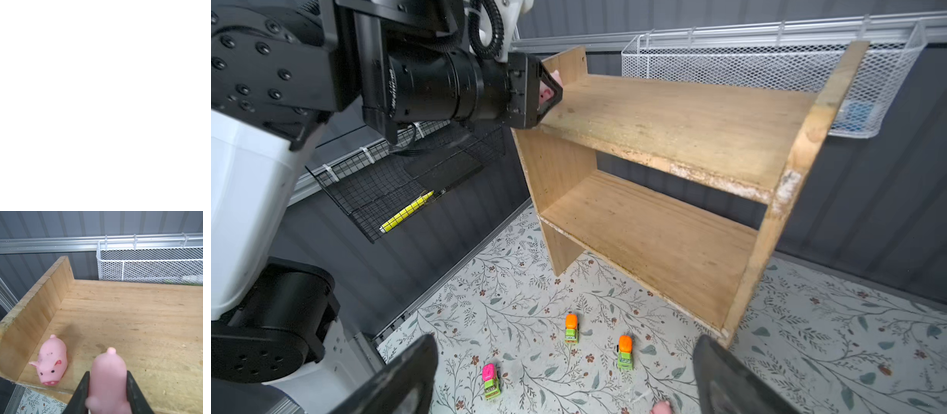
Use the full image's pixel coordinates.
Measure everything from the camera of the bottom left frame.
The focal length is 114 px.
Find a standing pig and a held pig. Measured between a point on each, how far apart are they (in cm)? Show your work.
Standing pig: at (51, 362), depth ≈ 12.0 cm
Held pig: at (109, 363), depth ≈ 8.0 cm
Gap in the image plane ≈ 6.1 cm
Depth gap = 12.0 - 8.0 = 4.0 cm
Straight-line distance = √(gap in the image plane² + depth gap²) = √(6.1² + 4.0²) = 7.3 cm
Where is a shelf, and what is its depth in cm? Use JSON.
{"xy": [155, 325], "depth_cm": 17.4}
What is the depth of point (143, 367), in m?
0.137
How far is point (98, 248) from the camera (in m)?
0.311
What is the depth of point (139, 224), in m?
0.323
